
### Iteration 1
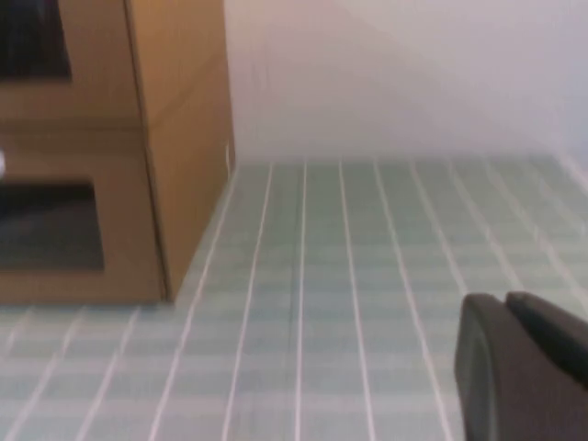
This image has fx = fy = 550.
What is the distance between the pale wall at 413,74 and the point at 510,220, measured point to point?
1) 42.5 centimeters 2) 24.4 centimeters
2
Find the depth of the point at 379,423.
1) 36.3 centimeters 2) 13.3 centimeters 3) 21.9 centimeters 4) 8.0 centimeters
1
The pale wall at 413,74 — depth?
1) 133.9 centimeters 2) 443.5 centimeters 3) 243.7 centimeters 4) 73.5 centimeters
4
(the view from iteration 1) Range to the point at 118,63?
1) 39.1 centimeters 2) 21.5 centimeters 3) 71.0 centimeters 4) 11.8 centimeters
1
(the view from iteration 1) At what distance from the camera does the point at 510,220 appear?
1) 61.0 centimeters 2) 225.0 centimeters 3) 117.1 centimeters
1

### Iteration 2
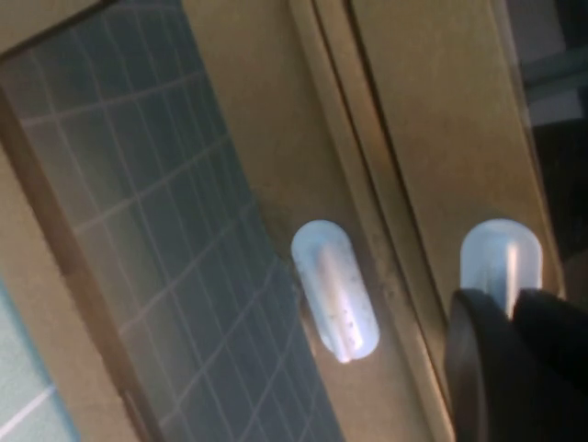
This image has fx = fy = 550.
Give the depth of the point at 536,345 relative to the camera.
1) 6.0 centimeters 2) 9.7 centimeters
2
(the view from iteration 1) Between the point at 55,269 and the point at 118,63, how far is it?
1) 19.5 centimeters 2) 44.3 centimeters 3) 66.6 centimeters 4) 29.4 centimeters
1

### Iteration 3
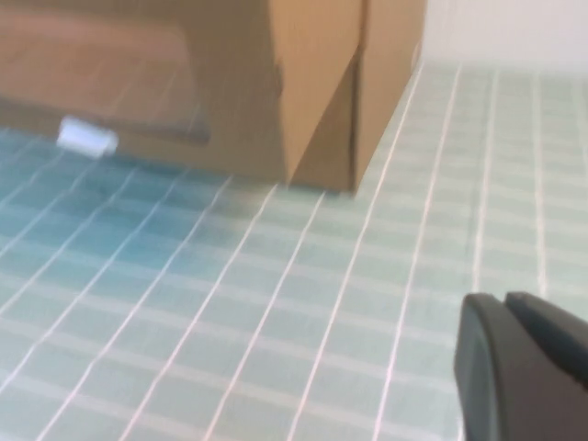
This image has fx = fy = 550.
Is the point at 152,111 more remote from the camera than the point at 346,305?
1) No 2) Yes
1
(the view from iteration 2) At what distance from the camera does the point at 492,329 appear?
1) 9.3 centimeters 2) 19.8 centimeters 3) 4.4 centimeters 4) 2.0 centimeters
1
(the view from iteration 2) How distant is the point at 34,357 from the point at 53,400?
1.8 centimeters
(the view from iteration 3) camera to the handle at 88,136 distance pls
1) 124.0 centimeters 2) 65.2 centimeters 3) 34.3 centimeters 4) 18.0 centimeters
3
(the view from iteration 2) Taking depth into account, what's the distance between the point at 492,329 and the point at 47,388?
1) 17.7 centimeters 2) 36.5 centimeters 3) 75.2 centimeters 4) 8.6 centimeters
1
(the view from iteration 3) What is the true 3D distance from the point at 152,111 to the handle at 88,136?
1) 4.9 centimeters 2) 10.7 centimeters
1
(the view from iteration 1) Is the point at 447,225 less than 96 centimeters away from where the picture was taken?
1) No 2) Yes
2
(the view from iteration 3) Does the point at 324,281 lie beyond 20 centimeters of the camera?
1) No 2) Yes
2
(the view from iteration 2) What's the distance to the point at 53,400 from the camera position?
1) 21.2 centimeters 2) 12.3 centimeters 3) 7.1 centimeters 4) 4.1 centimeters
1
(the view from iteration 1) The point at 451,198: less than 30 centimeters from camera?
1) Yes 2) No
2
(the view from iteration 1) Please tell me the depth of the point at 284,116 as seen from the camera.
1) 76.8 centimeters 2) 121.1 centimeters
1
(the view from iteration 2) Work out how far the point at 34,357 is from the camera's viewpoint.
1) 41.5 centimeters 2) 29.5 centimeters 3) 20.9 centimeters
3
